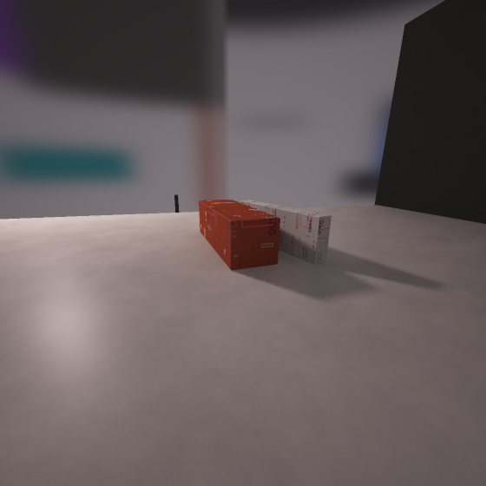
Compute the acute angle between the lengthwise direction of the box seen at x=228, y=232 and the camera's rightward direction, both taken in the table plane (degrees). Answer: 70 deg
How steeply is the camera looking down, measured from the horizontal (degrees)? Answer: 17 deg
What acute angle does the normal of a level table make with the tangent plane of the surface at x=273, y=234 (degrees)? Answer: 0 deg
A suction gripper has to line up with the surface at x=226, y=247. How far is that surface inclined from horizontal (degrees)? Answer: 90 deg
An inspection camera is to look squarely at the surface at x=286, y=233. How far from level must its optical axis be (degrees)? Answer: 0 deg
